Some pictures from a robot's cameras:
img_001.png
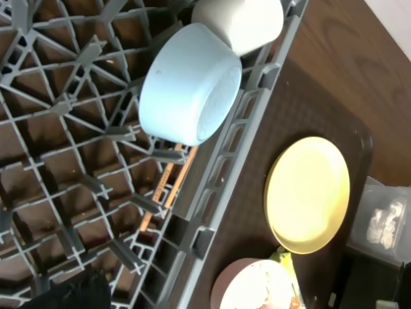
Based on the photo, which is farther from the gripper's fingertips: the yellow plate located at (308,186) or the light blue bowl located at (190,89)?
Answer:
the yellow plate
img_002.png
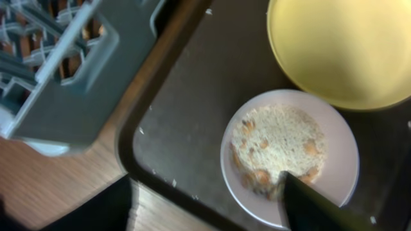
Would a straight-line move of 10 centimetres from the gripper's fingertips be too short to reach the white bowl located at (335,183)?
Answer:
yes
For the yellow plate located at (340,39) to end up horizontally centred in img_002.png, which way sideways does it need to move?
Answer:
left
